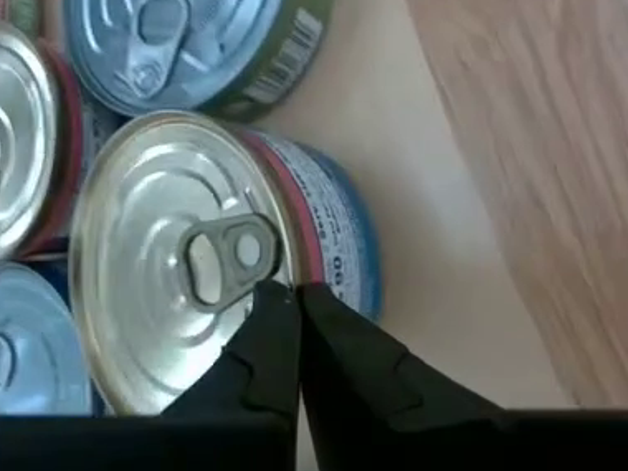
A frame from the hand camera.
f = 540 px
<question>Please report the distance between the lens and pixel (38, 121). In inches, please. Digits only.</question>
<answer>6.4</answer>
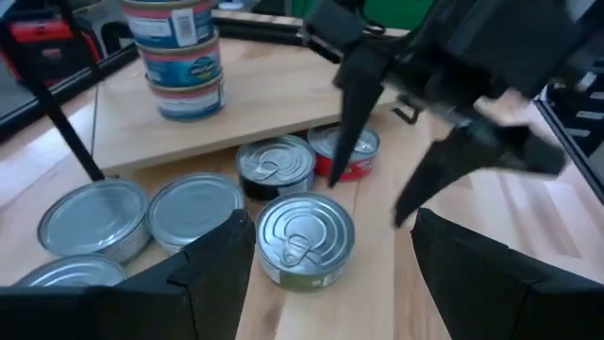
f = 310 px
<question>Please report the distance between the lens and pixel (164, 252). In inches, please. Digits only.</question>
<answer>11.0</answer>
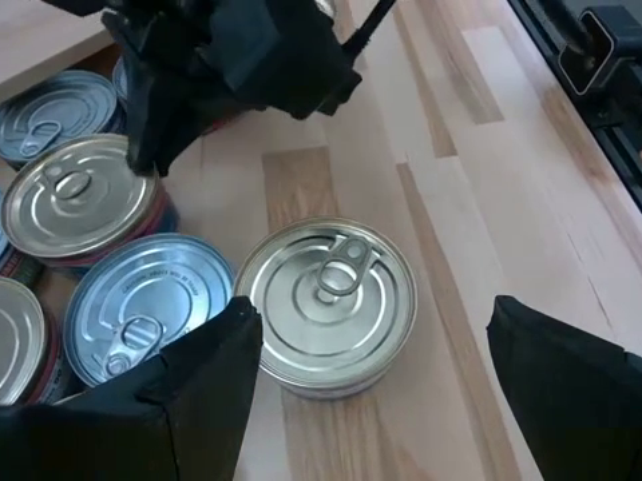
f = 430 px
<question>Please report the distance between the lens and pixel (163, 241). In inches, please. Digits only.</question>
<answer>9.3</answer>
